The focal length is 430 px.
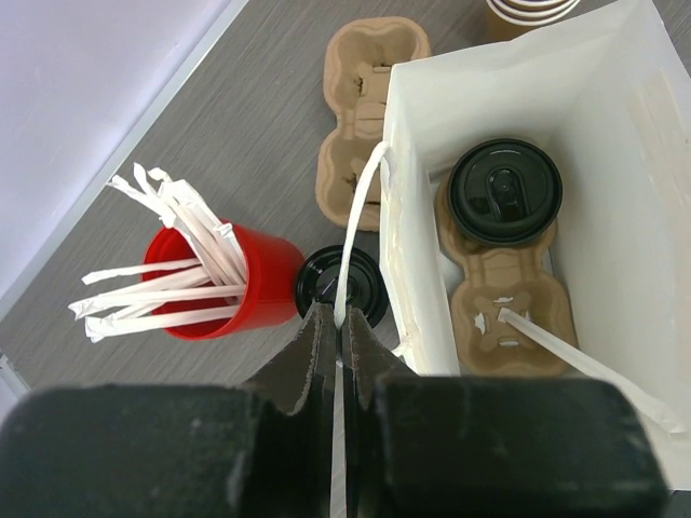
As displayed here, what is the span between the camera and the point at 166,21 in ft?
1.682

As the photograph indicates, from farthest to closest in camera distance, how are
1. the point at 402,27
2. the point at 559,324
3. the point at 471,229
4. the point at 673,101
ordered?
the point at 402,27 → the point at 559,324 → the point at 471,229 → the point at 673,101

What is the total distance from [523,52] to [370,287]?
0.245 m

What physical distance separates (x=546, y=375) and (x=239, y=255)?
291 millimetres

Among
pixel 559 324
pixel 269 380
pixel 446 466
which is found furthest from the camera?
pixel 559 324

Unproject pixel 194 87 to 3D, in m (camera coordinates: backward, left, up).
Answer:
(-0.544, 0.196, 0.224)

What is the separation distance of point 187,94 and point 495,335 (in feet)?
1.563

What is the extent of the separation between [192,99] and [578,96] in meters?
0.455

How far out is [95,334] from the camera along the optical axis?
1.014 feet

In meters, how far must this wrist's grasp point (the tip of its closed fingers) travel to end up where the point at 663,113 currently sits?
0.186

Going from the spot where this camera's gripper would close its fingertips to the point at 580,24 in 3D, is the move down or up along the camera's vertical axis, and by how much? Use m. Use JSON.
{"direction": "up", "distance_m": 0.131}

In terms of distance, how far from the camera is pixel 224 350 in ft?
1.667

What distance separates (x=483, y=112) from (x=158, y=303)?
0.295 metres

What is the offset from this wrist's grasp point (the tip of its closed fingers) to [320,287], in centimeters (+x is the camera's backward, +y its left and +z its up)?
(-27.7, 2.3, -0.8)

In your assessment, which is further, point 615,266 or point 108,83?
point 108,83

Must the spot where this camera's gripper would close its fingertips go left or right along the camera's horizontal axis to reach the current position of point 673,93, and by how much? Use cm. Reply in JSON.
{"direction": "right", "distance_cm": 15.2}

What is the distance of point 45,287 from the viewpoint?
1.895 feet

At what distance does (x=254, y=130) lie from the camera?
51.9 centimetres

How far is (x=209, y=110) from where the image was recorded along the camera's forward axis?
53.6 cm

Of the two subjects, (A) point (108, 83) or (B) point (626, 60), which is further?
(A) point (108, 83)

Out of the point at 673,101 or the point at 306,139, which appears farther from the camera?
the point at 306,139

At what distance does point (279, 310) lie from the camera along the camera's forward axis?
428mm

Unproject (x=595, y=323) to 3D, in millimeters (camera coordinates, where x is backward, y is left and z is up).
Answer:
(-339, -201, -50)

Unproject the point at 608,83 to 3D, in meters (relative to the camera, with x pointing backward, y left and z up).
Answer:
(-0.233, -0.146, 0.099)

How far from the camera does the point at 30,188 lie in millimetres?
530

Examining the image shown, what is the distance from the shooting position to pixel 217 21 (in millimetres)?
545

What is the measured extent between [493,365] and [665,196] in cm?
22.7
